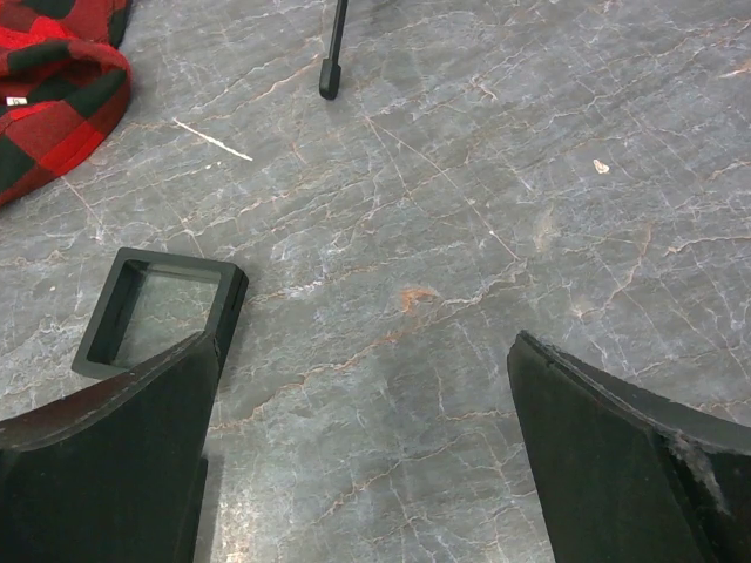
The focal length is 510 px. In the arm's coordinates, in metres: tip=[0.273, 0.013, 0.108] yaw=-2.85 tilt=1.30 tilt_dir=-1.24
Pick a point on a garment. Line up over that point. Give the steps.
Garment: pixel (1, 81)
Spot straight below the gripper: (394, 402)
Error right in the picture: about -0.243 m
Error up in the picture: about 0.203 m
Picture right, in the arm's axes = (cos(yaw), sin(yaw)) = (cos(-2.85), sin(-2.85)) = (-0.958, -0.287)
Picture up, in the arm's axes = (-sin(yaw), cos(yaw)) = (0.287, -0.958)
Move = error right * picture right + error up * picture up = -0.243 * (-0.958, -0.287) + 0.203 * (0.287, -0.958) = (0.291, -0.125) m
Target = tip + move = (0.273, 0.013) + (0.291, -0.125) = (0.564, -0.112) m
Distance to move = sqrt(0.291^2 + (-0.125)^2) = 0.317 m
Lined up before the move (within 0.02 m)? 0.317 >= 0.02, so no
